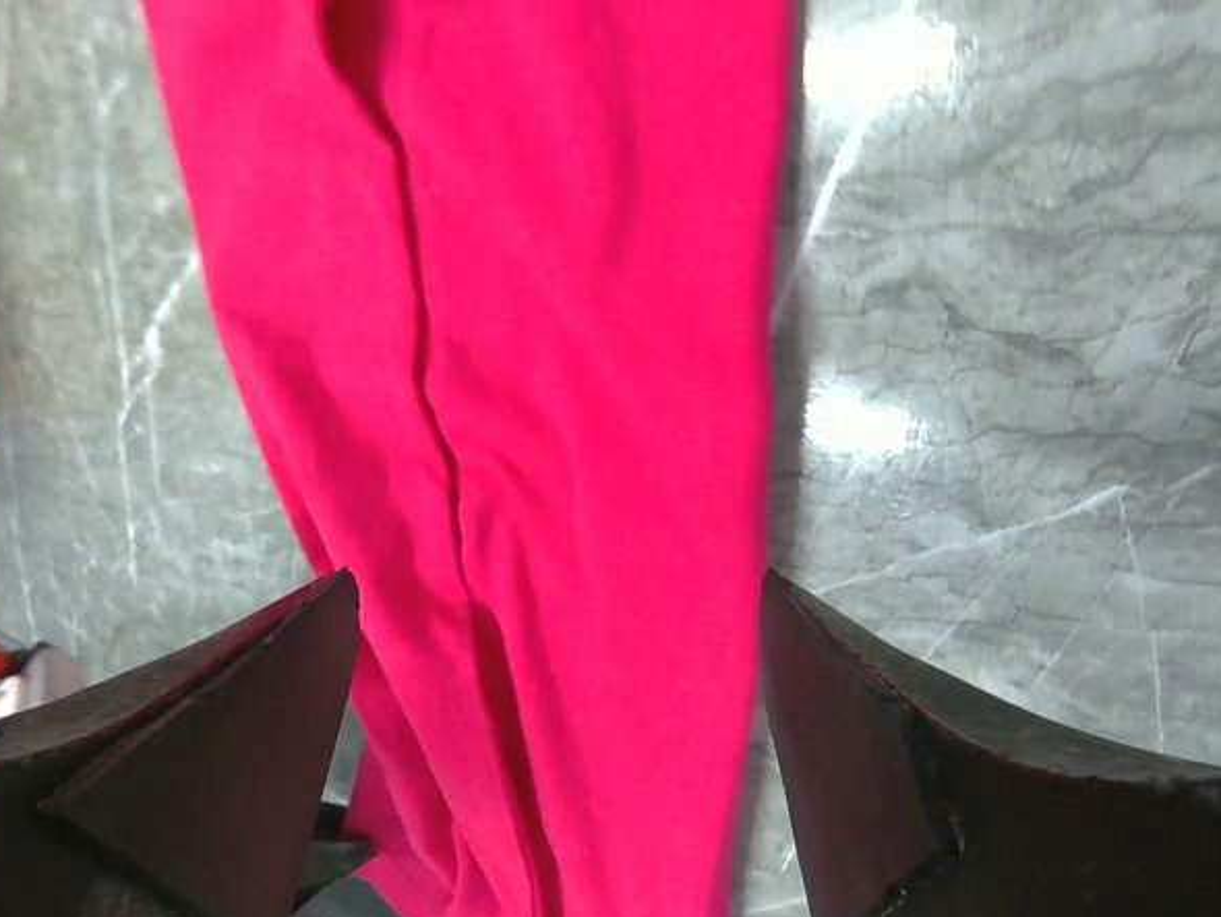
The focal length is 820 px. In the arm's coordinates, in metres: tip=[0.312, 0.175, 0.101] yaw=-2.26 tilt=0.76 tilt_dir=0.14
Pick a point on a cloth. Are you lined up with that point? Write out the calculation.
Cloth: at (487, 218)
Where the gripper would land if it went straight down: (745, 465)
Gap right in the image ≈ -0.085 m
Gap up in the image ≈ 0.057 m
Image right, in the arm's axes = (cos(yaw), sin(yaw)) = (cos(-2.26), sin(-2.26)) = (-0.636, -0.772)
Image up, in the arm's axes = (-sin(yaw), cos(yaw)) = (0.772, -0.636)
Move = gap right × image right + gap up × image up = -0.085 × (-0.636, -0.772) + 0.057 × (0.772, -0.636) = (0.098, 0.029) m
Goal = tip + move = (0.312, 0.175) + (0.098, 0.029) = (0.410, 0.204) m
Distance to move = √(0.098² + 0.029²) = 0.102 m
Lined up (within 0.02 m)? 0.102 ≥ 0.02, so no
